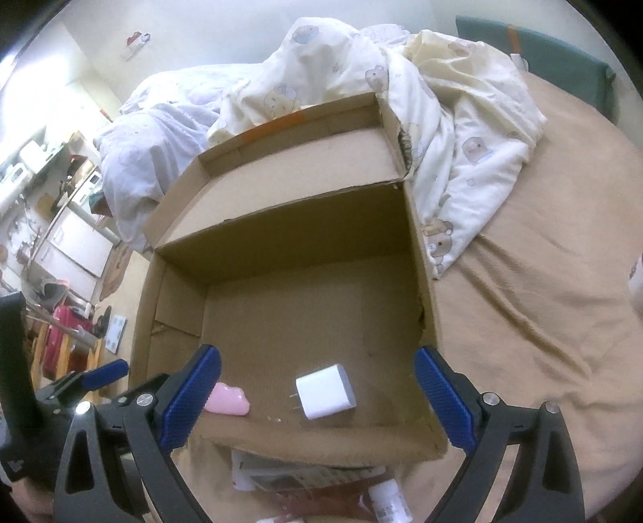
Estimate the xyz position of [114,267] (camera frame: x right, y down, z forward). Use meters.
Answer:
(-1.989, -0.112, 1.790)

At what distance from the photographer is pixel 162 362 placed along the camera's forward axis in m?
0.234

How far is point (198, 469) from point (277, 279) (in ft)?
0.873

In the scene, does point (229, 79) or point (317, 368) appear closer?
point (317, 368)

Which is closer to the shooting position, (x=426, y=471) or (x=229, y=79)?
(x=426, y=471)

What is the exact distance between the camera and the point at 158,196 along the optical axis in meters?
0.461

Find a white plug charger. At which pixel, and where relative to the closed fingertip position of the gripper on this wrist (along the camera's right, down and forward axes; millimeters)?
(324, 391), offset (3, 60, 67)

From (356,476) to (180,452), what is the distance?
0.755 feet

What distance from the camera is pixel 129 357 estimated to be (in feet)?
3.489

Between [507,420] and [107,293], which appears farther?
[107,293]

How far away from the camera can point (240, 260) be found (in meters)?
0.270

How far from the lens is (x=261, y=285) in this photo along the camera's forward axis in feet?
0.983

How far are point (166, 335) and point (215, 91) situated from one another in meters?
0.768

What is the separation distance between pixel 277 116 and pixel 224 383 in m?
0.385

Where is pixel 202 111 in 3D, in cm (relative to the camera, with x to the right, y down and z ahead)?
(-34.0, -48.5, 53.7)

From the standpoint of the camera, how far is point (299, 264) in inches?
11.01

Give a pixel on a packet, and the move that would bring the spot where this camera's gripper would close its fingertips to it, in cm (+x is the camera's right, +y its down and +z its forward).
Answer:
(289,475), offset (-2.5, 12.3, 2.5)

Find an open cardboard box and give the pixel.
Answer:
[426,306]

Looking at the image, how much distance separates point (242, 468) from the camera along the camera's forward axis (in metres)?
0.164

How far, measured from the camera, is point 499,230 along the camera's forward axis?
0.222 meters
